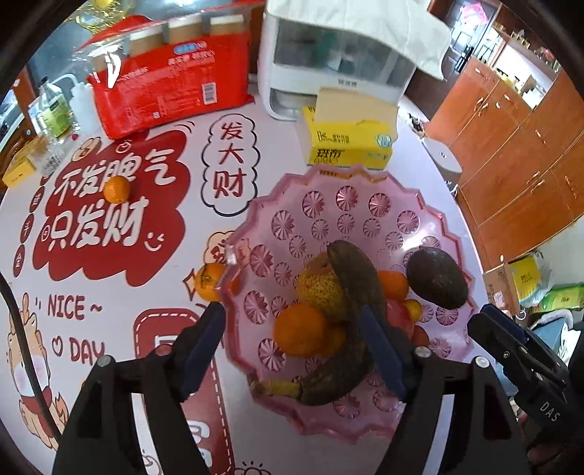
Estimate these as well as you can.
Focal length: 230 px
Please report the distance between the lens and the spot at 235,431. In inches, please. 6.7 in
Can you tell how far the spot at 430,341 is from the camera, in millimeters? 204 mm
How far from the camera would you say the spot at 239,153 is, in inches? 12.3 in
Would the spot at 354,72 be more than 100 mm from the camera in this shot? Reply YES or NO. YES
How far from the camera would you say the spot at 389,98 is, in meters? 0.298 m
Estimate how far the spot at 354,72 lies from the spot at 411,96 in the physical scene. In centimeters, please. 292.4 cm
